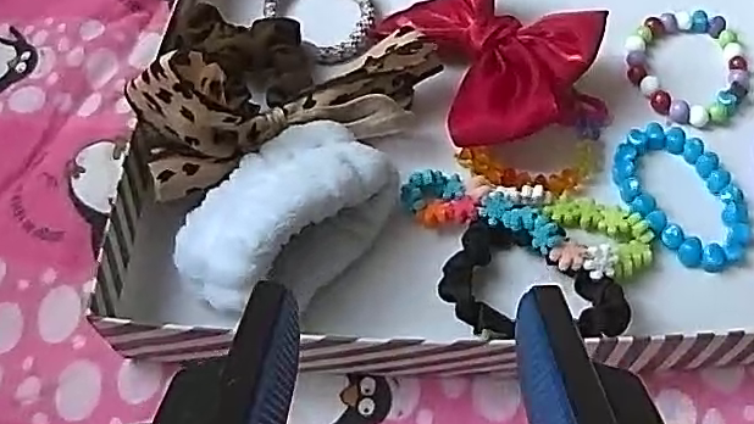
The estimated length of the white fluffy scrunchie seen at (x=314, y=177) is 0.081 m.
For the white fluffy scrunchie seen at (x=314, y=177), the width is 0.053 m.
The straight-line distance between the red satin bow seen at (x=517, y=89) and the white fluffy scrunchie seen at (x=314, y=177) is 0.093 m.
